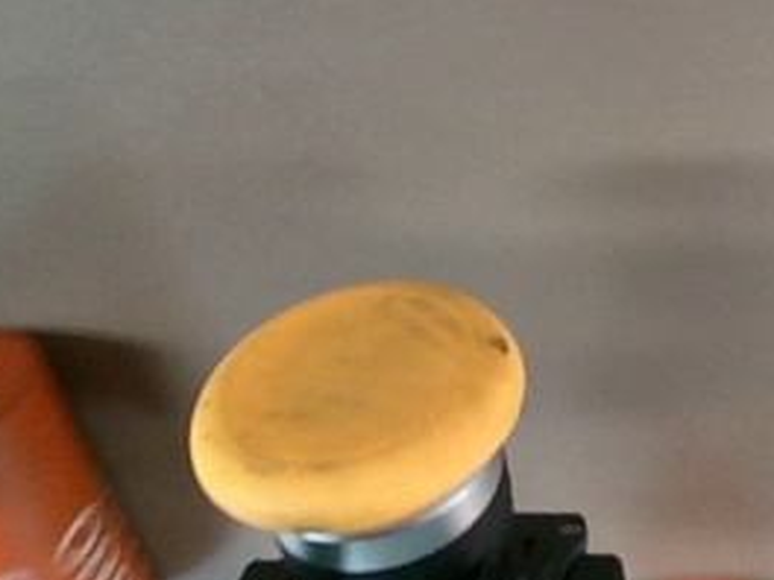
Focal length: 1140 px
Hey, how wide's the yellow-orange button at pixel (359, 411), in millimeters?
38 millimetres
